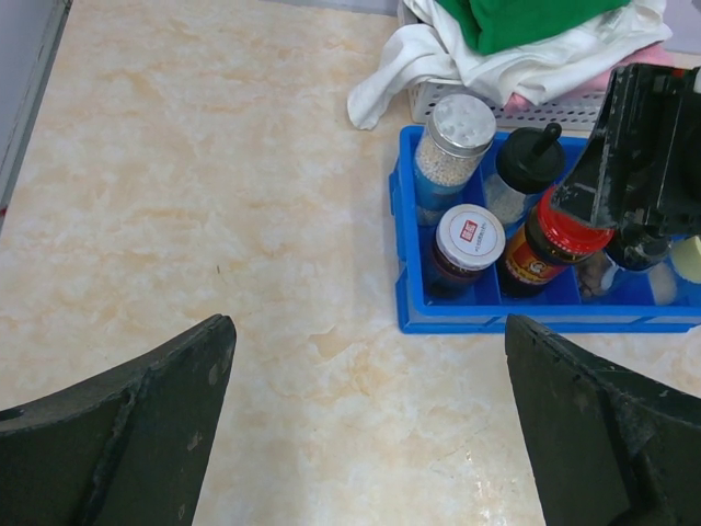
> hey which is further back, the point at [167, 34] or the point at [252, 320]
The point at [167, 34]
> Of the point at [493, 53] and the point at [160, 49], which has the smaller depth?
The point at [493, 53]
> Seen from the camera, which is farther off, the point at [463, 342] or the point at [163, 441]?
The point at [463, 342]
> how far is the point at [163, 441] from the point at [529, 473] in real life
17.2 inches
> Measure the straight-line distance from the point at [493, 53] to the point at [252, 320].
14.5 inches
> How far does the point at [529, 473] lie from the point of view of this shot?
17.5 inches
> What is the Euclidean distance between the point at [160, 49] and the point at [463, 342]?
19.5 inches
